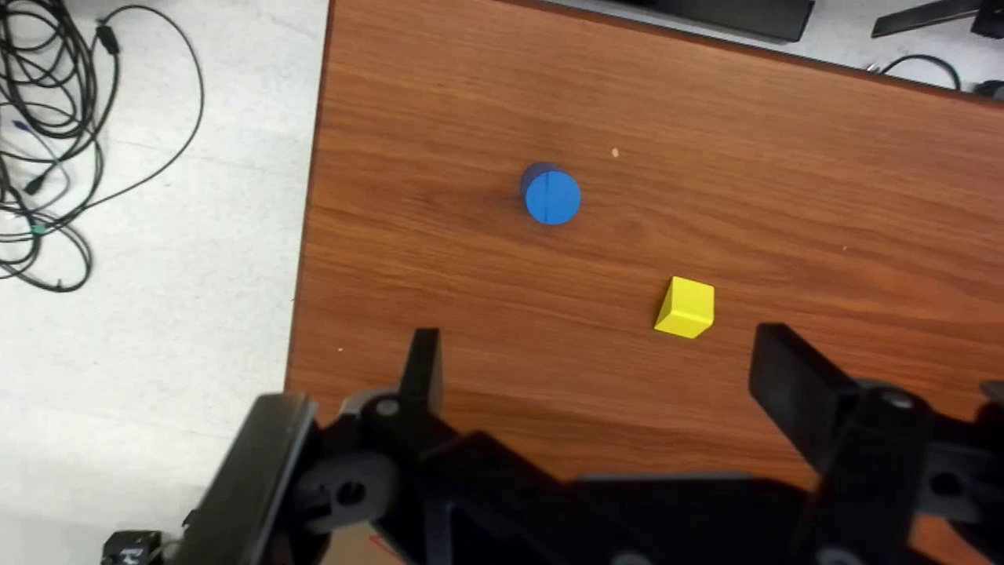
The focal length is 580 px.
**If you covered the left half of this photo with your hand, would most of the yellow wedge still be visible? Format: JSON**
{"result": "yes"}

**Pulling the yellow wedge toward the side edge of the photo it's farthest from: left or right? Format: JSON**
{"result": "left"}

**If a waterline drawn on the image rose steadily from its bottom edge, which of the yellow wedge or the blue cylindrical block seen at x=552, y=195 would it reach first? Format: JSON**
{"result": "the yellow wedge"}

